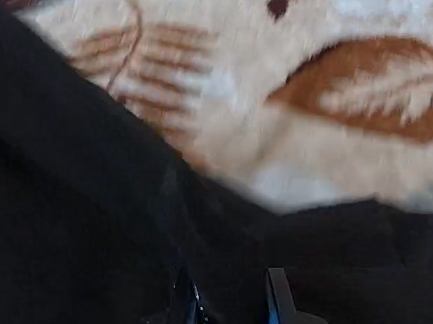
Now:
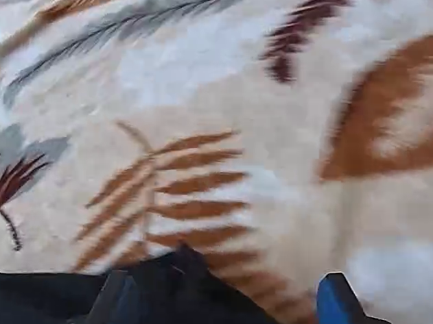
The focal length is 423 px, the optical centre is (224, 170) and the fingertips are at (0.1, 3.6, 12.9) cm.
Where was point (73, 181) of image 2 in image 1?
[68, 22]
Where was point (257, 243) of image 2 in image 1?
[195, 126]
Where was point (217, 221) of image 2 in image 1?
[171, 96]
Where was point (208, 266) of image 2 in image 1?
[149, 126]
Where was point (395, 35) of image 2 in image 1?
[383, 23]
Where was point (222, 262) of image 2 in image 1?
[159, 128]
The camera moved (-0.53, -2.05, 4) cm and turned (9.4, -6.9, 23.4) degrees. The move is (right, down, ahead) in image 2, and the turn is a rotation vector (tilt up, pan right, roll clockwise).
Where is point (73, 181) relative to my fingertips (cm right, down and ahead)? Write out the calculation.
Same point in image 1: (68, 22)
Lens distortion: too large to triangulate
Depth ≈ 26.4 cm
Right of the camera ≈ -9.9 cm
Down from the camera ≈ 0.7 cm
From the fingertips = (right, down, depth) - fingertips = (-9.9, 0.7, 26.4) - (0.1, 3.6, 12.9) = (-10.0, -2.9, 13.5) cm
Between the fingers? no
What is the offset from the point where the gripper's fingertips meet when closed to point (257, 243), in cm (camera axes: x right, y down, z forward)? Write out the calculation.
Same point in image 1: (195, 126)
Lens distortion: small
With the camera's turn undone = (195, 126) rotated by (-9.4, 6.9, -23.4) degrees = (244, 199)
Disparity in y = 199 - 243 = -44 px
Pixels from centre = 199 - 170 = 29 px
Depth = (focal length · move down - pixels from centre · move ahead) / disparity = (423 · (-2.05) - 29 · 4) / (-44) = (-867.15 - 116) / (-44) = -983.15 / (-44) = 22.3 cm
Right of the camera = (x - centre x) · depth / focal length = (257 - 224) · 22.3 / 423 = 1.7 cm
Down from the camera = (y - centre y) · depth / focal length = (243 - 170) · 22.3 / 423 = 3.8 cm
From the fingertips = (right, down, depth) - fingertips = (1.7, 3.8, 22.3) - (0.1, 3.6, 12.9) = (1.6, 0.2, 9.4) cm
Between the fingers? no
